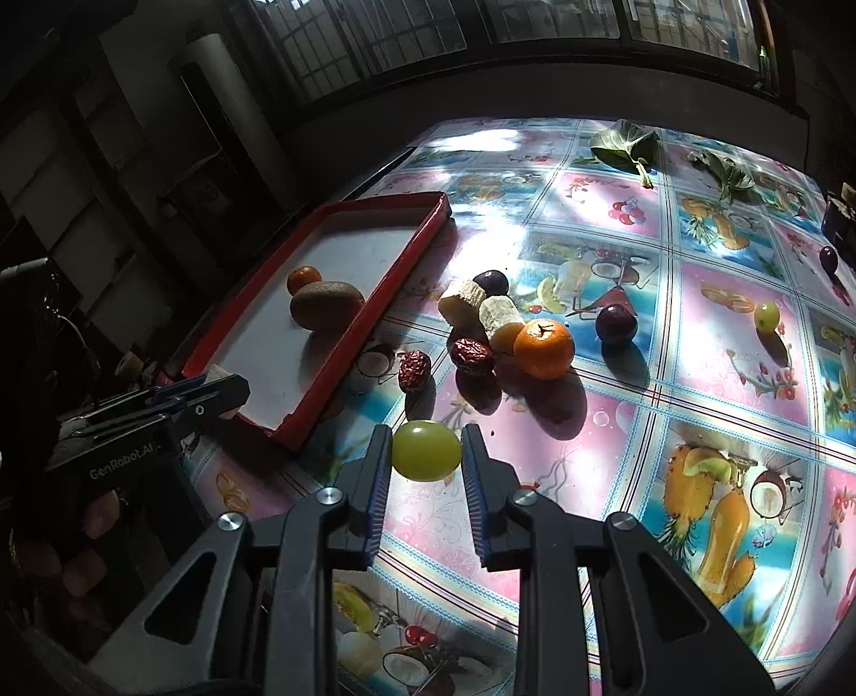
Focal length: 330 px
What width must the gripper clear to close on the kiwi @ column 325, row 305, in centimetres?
3.9 cm
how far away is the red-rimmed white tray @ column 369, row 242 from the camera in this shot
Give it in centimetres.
35.3 cm
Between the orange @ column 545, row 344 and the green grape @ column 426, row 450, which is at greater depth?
the orange
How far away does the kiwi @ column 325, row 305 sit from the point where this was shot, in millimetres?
246 mm
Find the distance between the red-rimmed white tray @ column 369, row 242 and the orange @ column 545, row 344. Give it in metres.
0.252 m
